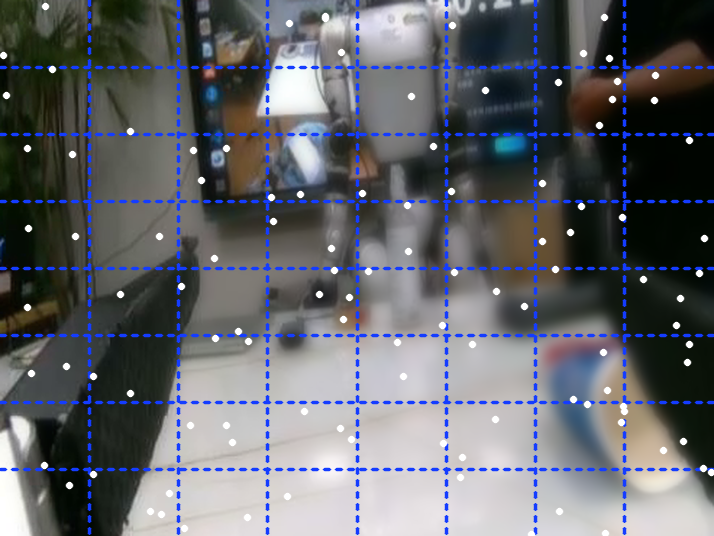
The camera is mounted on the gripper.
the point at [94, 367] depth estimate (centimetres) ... 7.5
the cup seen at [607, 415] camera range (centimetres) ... 40.1
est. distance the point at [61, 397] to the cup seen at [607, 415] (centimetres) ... 42.6
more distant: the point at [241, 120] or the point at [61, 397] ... point at [241, 120]
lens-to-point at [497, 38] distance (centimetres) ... 237.4
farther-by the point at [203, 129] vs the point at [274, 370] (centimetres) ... 182.7
